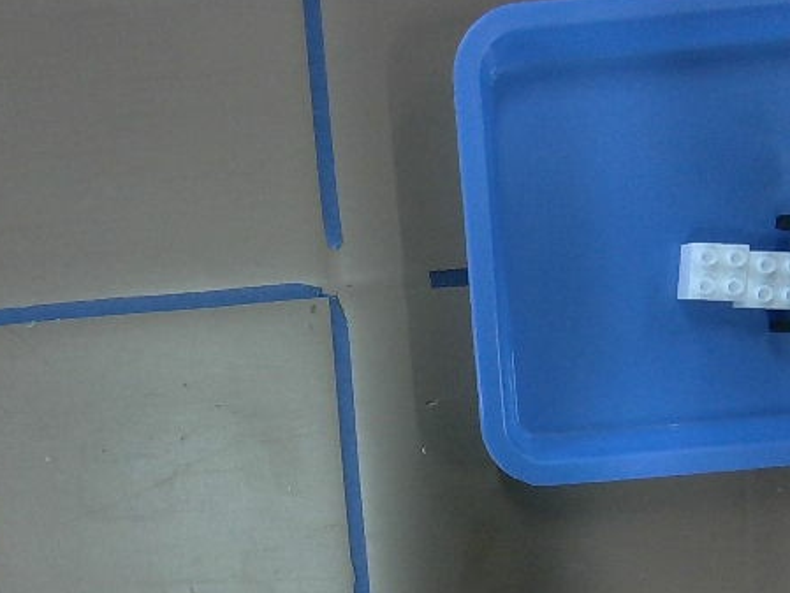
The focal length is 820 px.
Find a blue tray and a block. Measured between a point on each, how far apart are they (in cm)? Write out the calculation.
Blue tray: at (637, 124), depth ≈ 47.4 cm
Block: at (711, 268), depth ≈ 46.2 cm
Offset across the image ≈ 9.4 cm
Depth offset = 47.4 - 46.2 = 1.2 cm
Straight-line distance = sqrt(offset across the image^2 + depth offset^2) = sqrt(9.4^2 + 1.2^2) = 9.5 cm
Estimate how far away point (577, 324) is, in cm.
48.7
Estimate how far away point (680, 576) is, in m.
0.500
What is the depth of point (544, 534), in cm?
50.0
